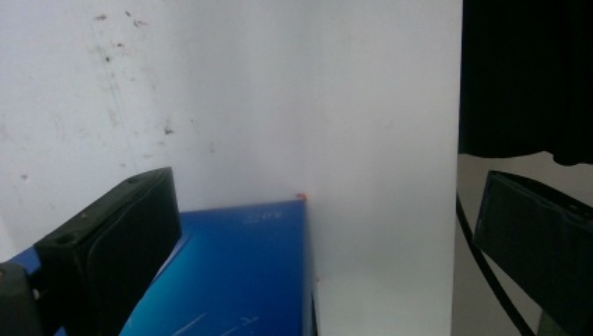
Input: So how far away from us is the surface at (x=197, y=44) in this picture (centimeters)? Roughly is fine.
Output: Approximately 25 cm.
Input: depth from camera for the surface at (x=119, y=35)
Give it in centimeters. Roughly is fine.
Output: Around 25 cm.
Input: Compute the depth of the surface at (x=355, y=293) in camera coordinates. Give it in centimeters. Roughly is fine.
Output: Estimated at 32 cm.
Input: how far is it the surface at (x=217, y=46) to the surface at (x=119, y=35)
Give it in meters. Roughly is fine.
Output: ~0.08 m
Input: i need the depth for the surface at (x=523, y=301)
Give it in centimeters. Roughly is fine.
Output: It's about 115 cm away.
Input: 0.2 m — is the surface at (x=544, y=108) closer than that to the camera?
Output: No.
